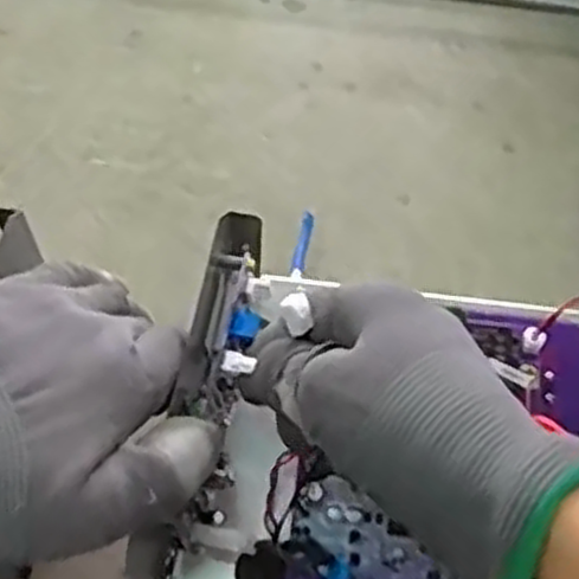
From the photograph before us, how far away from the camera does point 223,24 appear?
27.14 inches

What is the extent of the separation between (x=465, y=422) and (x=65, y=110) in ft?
1.512

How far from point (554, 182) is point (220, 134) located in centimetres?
23.6

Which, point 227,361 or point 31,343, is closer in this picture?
point 31,343

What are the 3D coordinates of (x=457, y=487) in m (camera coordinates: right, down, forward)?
(0.048, 0.055, 0.270)

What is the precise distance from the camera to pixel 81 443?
297 mm

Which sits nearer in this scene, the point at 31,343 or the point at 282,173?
the point at 31,343

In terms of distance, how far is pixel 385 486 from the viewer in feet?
0.945

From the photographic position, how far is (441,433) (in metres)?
0.276

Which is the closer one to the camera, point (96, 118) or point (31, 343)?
point (31, 343)

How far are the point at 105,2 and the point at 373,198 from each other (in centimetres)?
27.7

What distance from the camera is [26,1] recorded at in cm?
69.2

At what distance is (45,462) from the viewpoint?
29.2 cm

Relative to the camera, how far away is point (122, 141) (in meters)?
0.640

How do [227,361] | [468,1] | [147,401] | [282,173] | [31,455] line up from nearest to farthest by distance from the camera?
[31,455]
[147,401]
[227,361]
[282,173]
[468,1]

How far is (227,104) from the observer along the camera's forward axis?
25.89 inches

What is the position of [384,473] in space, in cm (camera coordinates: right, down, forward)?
(2.9, 5.5, 28.6)

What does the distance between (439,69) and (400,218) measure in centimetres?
13.0

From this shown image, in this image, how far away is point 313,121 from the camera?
25.29 inches

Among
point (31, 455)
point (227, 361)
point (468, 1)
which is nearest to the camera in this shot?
point (31, 455)

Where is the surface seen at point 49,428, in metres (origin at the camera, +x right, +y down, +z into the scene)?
(-0.078, 0.044, 0.299)

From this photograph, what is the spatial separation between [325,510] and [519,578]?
12.7 cm

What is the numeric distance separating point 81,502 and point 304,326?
0.103 m
